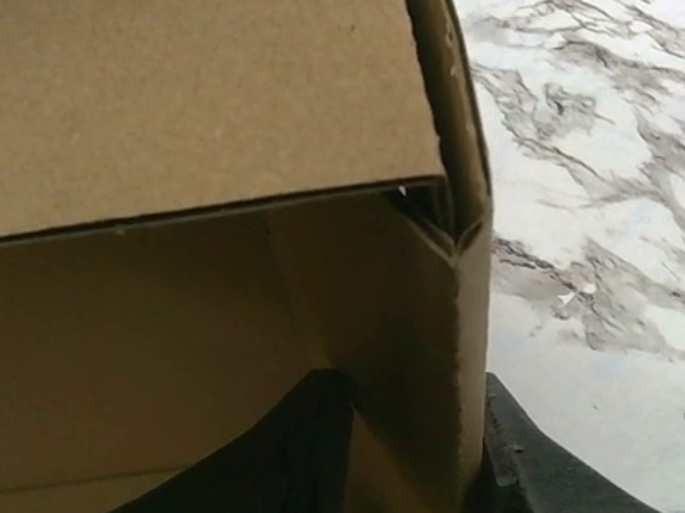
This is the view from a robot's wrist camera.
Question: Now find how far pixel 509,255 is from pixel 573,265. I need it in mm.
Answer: 24

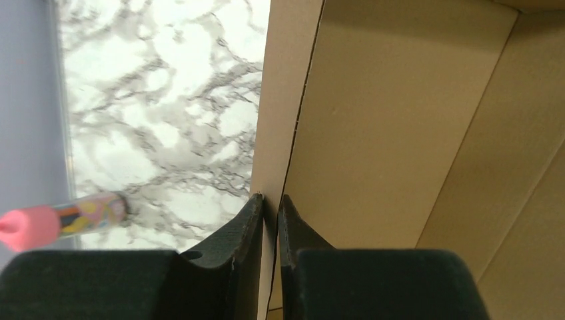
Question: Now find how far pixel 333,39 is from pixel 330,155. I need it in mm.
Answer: 75

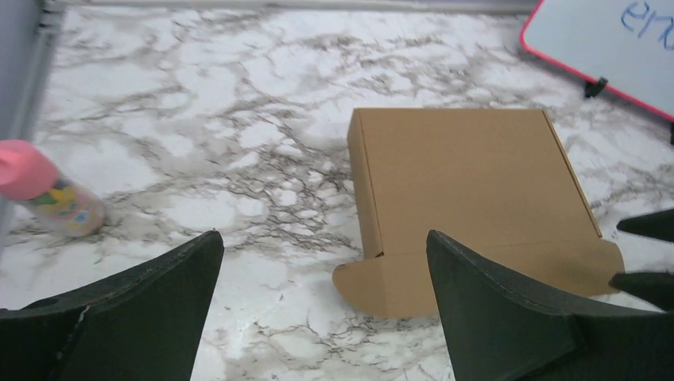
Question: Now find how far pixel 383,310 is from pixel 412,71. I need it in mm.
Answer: 381

